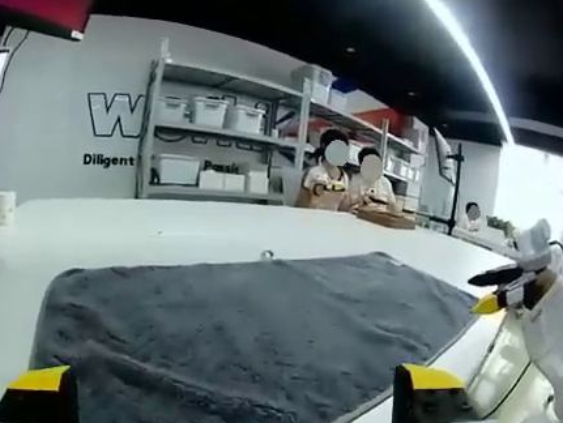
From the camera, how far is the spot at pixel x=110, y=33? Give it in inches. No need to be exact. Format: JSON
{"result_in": 79}
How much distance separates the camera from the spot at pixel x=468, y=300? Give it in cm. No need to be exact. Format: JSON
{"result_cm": 46}
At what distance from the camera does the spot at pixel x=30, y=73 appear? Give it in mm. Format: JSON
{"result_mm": 1560}
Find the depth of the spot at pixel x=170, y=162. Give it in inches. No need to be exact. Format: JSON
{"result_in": 92}
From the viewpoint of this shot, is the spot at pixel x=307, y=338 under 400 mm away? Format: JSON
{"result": true}
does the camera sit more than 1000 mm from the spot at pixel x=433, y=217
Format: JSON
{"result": true}
